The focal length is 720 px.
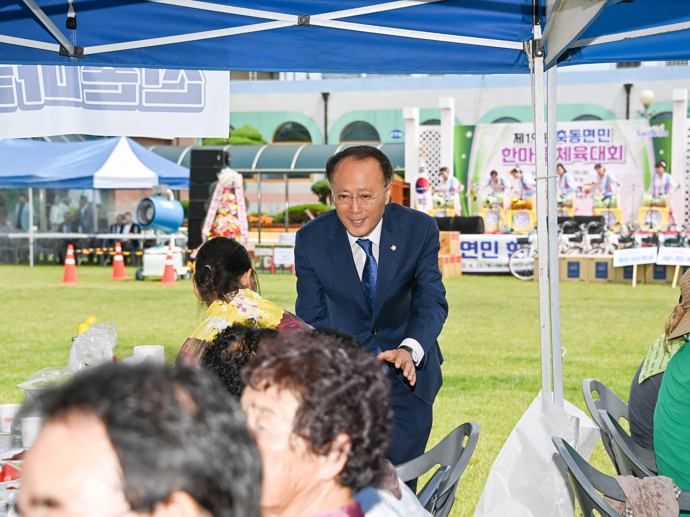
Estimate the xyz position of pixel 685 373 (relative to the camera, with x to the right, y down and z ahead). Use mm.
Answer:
(1024, 347, 2164)

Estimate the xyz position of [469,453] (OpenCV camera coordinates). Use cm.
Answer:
(37, 58, 214)

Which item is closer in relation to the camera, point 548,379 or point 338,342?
point 338,342

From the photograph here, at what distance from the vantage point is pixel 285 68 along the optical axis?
368 cm

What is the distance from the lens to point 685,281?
240 centimetres

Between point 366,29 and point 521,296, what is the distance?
9.01m

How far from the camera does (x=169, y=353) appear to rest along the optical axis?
2571mm

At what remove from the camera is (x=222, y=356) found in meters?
1.69

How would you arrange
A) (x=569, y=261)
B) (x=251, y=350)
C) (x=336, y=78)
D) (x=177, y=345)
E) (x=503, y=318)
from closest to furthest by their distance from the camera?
1. (x=251, y=350)
2. (x=177, y=345)
3. (x=503, y=318)
4. (x=569, y=261)
5. (x=336, y=78)

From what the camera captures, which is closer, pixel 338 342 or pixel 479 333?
pixel 338 342

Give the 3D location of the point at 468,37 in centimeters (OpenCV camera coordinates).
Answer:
(56, -99, 324)

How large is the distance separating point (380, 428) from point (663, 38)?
2.74m

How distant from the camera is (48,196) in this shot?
23.5m

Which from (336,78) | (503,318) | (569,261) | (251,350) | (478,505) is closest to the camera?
(251,350)

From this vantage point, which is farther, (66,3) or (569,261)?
(569,261)

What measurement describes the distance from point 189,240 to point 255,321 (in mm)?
13456

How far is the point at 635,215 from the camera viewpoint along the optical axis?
781 inches

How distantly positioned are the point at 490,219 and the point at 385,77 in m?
11.6

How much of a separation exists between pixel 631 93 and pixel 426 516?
90.8 ft

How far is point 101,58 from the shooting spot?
3571 mm

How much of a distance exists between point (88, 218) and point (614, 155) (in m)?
14.7

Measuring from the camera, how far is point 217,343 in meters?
1.74

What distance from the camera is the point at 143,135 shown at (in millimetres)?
3980
